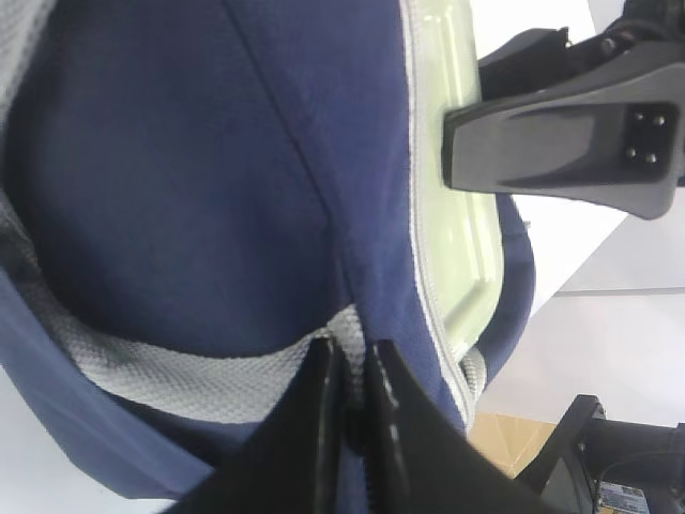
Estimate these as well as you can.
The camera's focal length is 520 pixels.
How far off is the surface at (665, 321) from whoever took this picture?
I'd say 845 millimeters.
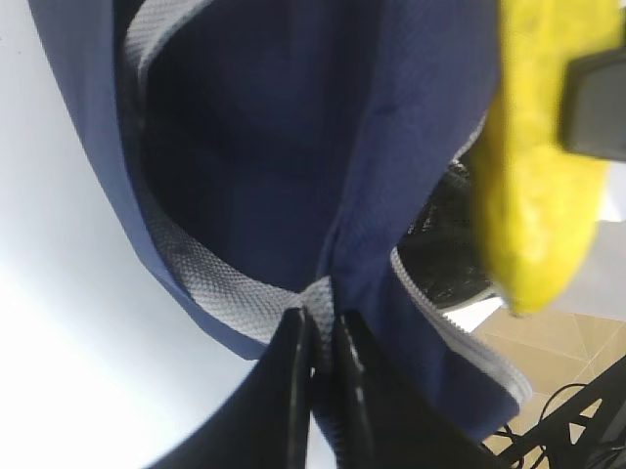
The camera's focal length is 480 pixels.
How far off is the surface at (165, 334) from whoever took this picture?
I'd say 269 millimeters.
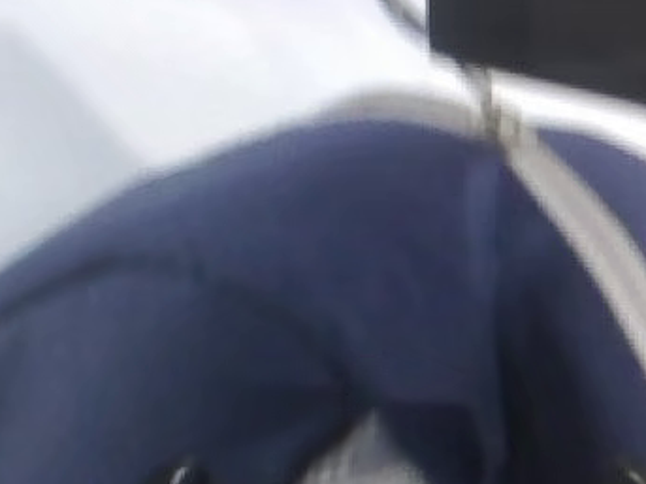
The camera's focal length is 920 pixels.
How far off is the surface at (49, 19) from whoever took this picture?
I'd say 310 millimeters.
